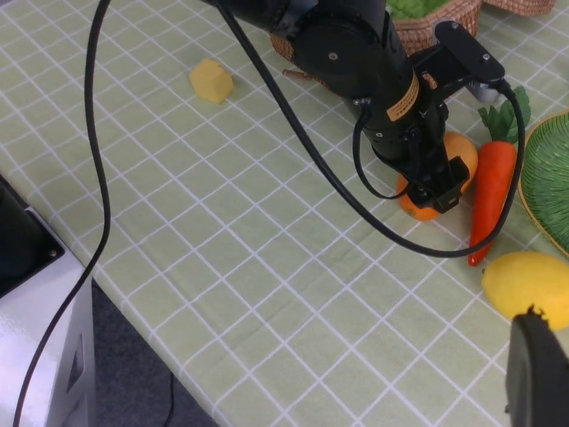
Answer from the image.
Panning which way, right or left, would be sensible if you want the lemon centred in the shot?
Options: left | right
right
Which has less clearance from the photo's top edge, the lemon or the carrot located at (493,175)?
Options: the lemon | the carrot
the carrot
